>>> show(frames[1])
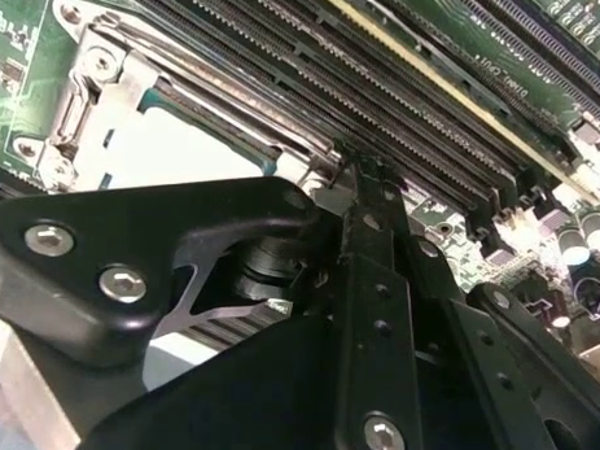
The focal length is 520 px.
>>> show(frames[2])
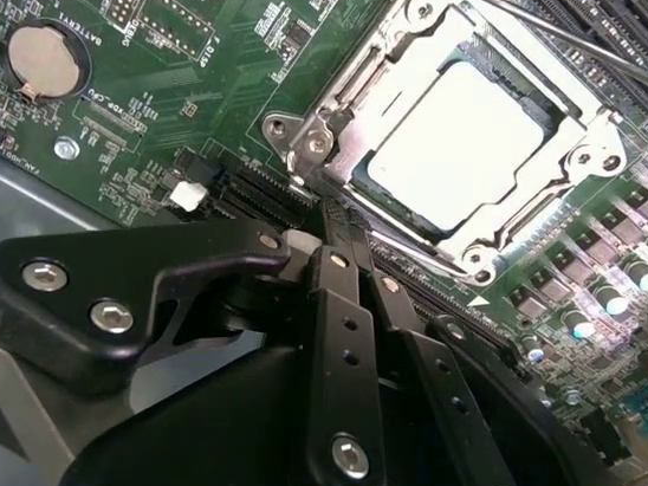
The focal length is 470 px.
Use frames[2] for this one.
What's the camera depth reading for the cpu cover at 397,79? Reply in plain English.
The depth of the cpu cover at 397,79 is 5.3 in.

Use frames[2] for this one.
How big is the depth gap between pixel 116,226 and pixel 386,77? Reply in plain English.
Along the depth axis, pixel 116,226 lies beyond pixel 386,77 by 1.2 in.

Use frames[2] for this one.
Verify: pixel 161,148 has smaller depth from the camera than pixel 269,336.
no

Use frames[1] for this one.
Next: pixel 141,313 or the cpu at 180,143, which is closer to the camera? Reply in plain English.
The nearer to the camera, of pixel 141,313 and the cpu at 180,143, is pixel 141,313.

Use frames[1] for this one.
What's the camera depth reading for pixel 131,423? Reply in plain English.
The distance between the camera and pixel 131,423 comes out to 2.3 in.

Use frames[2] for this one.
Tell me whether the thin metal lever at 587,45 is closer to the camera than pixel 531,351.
yes

